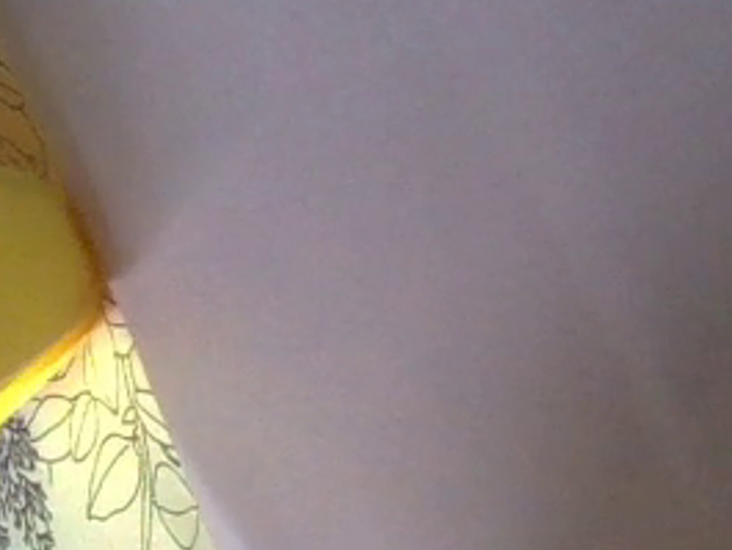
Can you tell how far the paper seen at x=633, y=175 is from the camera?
around 69 mm
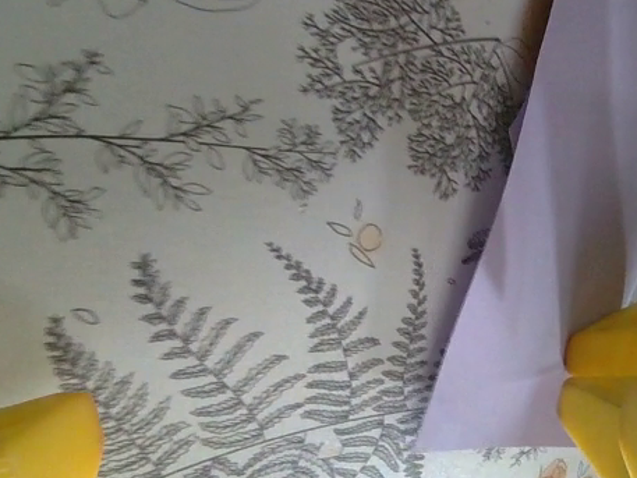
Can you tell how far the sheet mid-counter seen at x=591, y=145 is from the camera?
around 177 mm
